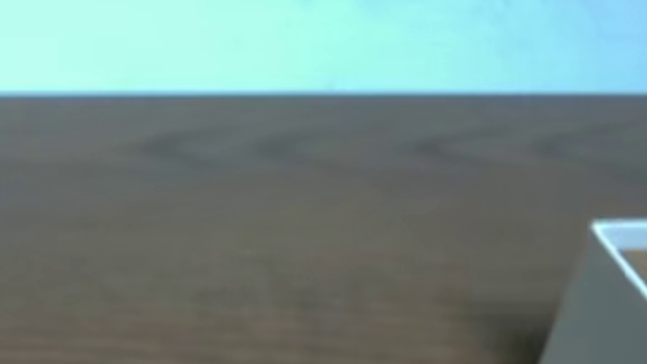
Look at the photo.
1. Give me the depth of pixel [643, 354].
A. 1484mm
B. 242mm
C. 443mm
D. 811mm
B.
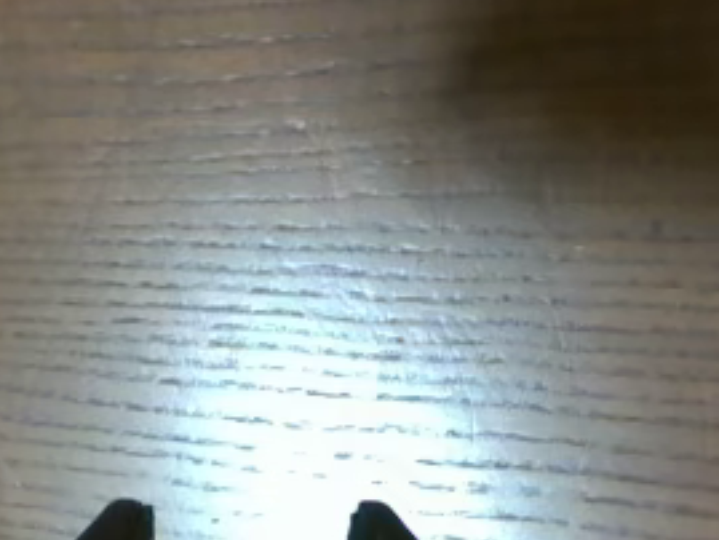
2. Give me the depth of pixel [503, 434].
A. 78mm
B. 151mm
B.
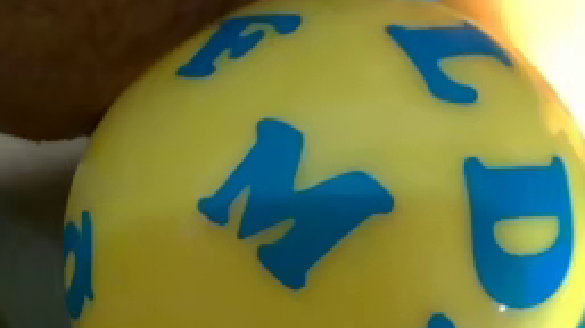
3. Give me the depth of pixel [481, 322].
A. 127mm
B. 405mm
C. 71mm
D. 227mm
C.
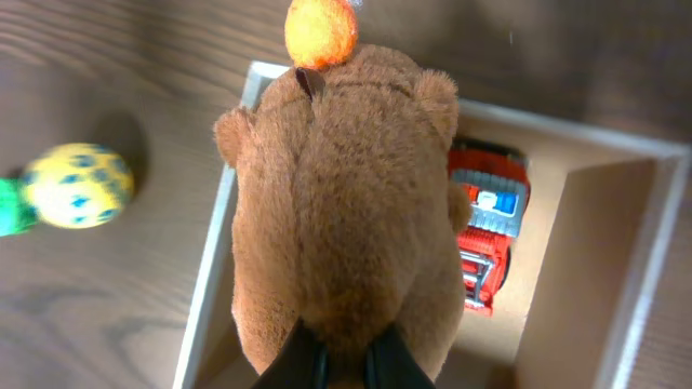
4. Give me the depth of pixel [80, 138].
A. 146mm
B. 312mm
B.
